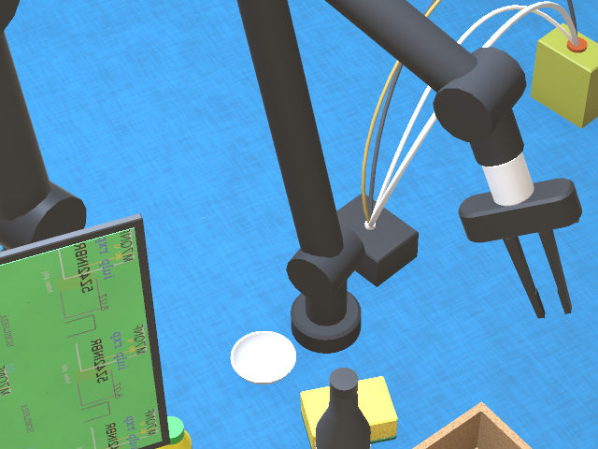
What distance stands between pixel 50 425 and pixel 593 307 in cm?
75.0

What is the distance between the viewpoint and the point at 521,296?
6.619ft

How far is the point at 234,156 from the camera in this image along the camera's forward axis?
2.20 metres

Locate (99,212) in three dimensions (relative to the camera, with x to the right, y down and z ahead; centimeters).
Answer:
(-27.0, -1.6, 212.6)

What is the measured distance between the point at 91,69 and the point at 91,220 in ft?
1.00

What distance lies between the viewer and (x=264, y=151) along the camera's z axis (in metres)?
2.20

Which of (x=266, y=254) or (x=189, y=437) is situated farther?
(x=266, y=254)

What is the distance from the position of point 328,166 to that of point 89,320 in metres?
0.73

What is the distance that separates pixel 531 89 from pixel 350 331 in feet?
1.80

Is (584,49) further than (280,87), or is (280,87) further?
(584,49)

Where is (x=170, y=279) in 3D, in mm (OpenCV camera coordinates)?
(-167, 71, 2044)

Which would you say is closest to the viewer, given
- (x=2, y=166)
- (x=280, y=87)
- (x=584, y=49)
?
(x=280, y=87)

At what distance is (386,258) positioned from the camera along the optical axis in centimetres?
200.3

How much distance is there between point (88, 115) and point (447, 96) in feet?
2.73

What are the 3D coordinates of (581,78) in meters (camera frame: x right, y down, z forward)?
(0.389, -0.201, 2.166)

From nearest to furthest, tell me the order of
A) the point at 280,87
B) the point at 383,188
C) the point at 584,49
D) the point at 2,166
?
the point at 280,87 → the point at 2,166 → the point at 383,188 → the point at 584,49

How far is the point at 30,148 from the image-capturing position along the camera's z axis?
1.81 metres

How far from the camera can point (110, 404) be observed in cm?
161.9

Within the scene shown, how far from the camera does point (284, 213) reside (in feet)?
6.96

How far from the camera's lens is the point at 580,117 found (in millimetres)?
2212

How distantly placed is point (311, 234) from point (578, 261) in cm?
41.8

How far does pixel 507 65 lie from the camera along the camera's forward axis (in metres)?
1.57
